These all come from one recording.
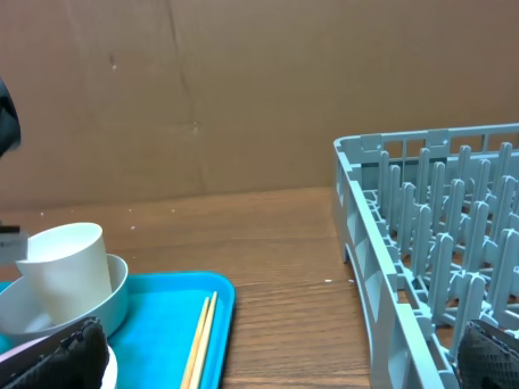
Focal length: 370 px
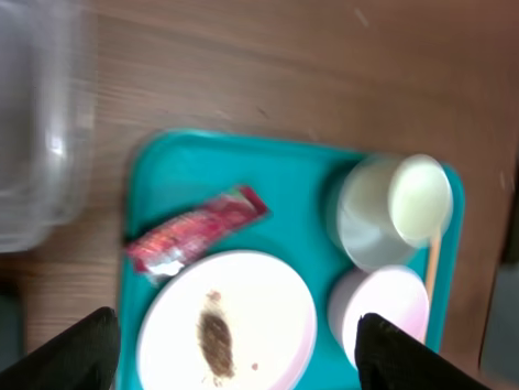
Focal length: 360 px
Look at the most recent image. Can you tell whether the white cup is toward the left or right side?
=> right
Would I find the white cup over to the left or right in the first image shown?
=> left
